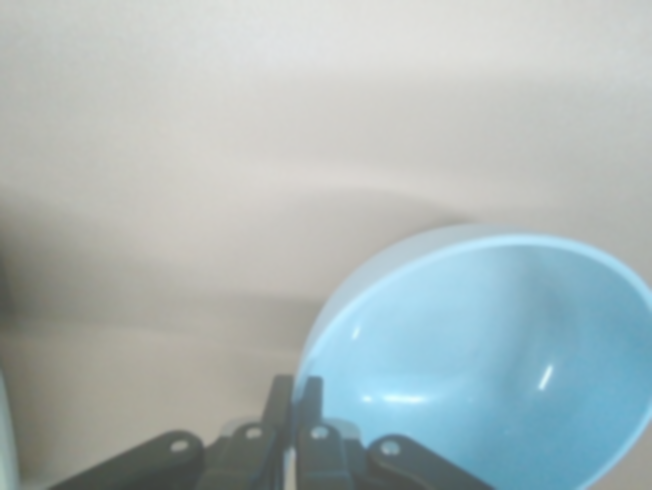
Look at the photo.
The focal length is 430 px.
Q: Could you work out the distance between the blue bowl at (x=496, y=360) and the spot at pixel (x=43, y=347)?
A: 0.236 m
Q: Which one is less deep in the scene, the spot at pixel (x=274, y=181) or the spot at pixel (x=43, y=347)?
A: The spot at pixel (x=274, y=181)
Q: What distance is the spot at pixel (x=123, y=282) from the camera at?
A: 0.207 m
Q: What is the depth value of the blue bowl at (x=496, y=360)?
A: 0.204 m
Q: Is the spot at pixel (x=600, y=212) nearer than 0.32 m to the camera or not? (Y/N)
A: Y
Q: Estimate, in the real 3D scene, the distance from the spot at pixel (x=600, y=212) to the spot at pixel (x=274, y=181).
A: 0.139 m
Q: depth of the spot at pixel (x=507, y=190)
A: 0.178 m
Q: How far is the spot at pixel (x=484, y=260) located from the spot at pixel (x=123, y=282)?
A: 0.170 m
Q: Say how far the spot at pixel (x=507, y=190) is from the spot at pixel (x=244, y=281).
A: 0.124 m
